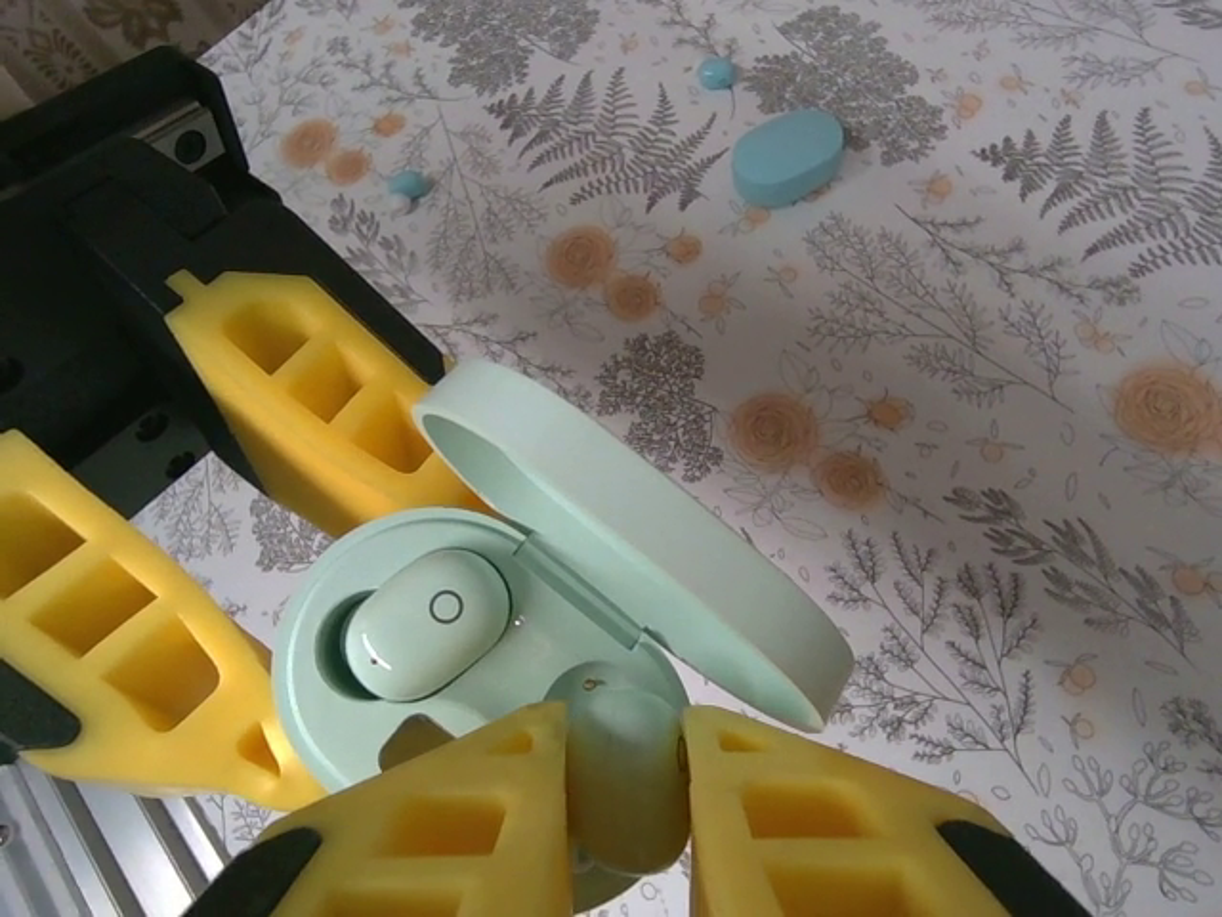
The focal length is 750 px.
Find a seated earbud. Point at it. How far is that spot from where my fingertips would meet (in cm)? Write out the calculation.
Where the fingertips would meet: at (626, 742), depth ≈ 9.3 cm
Seated earbud: at (428, 623), depth ≈ 9.2 cm
Forward = object depth − fingertip depth = 9.2 − 9.3 = -0.1 cm
Right of the fingertips ≈ -2.4 cm
Down from the fingertips ≈ -1.5 cm
Straight-line distance = √(forward² + right² + down²) = √((-0.1)² + (-2.4)² + (-1.5)²) = 2.8 cm
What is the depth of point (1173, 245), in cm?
35.5
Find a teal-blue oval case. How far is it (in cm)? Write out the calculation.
Pixel: (787, 157)
Edges: (734, 186), (845, 130)
Size in the image = √((845 − 734)² + (186 − 130)²) = 124 px
Physical size ≈ 6.3 cm
Distance from the camera = focal length × physical size ÷ size in the image = 750 × 6.3 ÷ 124 = 38.1 cm
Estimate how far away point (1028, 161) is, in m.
0.386
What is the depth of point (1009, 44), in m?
0.415
